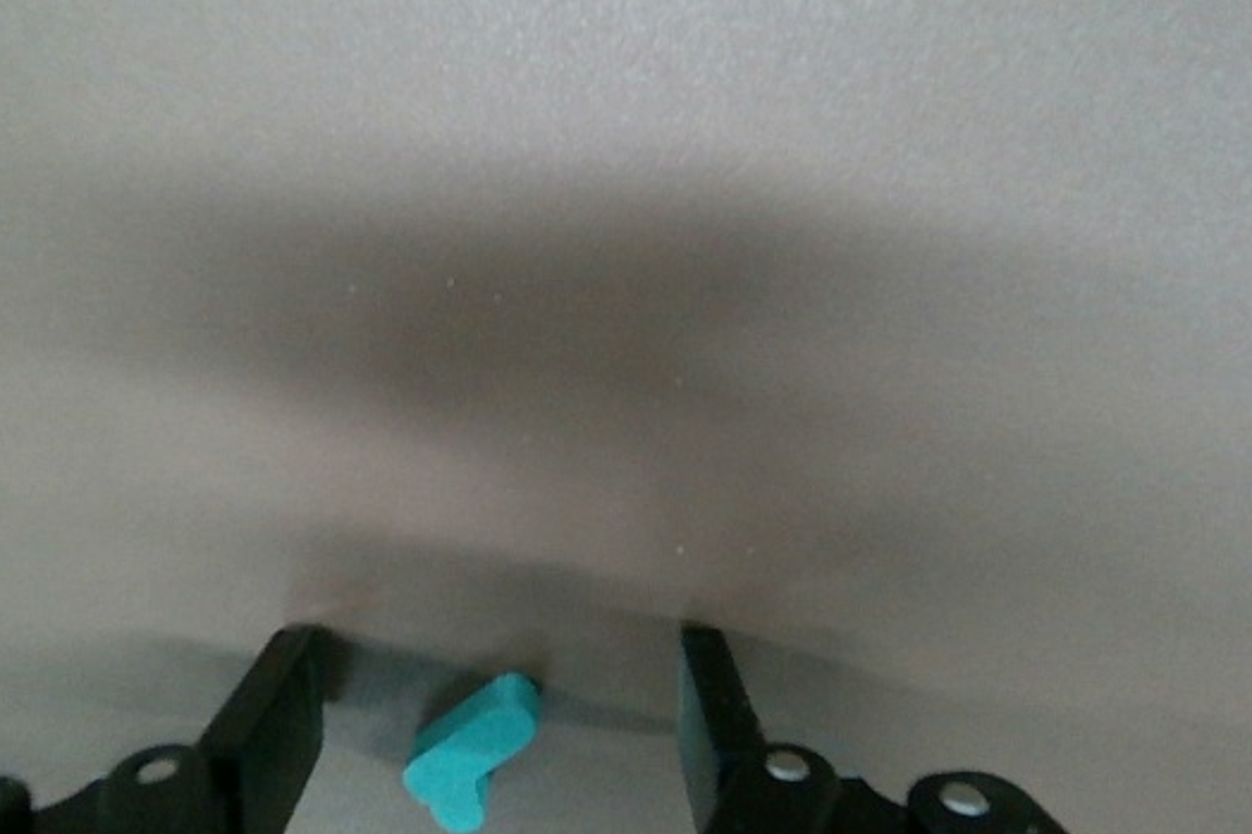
The teal foam letter is roughly 1.4 centimetres across.
End to end, the teal foam letter spans about 2.7 centimetres.
